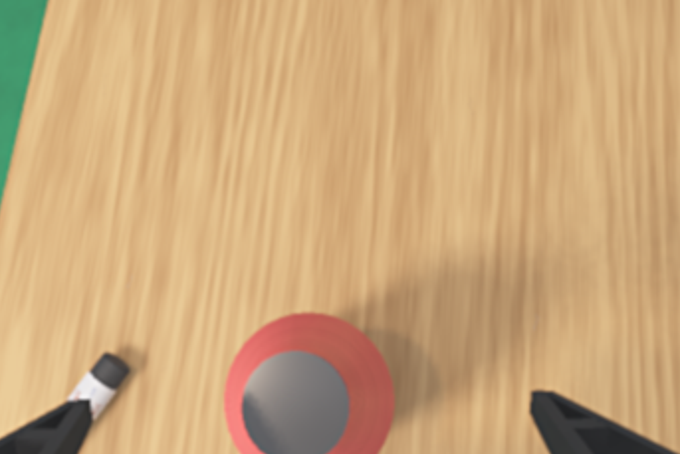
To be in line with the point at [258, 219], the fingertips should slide 2.5cm left.
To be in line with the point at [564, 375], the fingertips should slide 12.3cm right.
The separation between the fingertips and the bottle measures 6.2cm.
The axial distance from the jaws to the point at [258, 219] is 21.8cm.
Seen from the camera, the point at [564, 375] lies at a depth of 29.7cm.
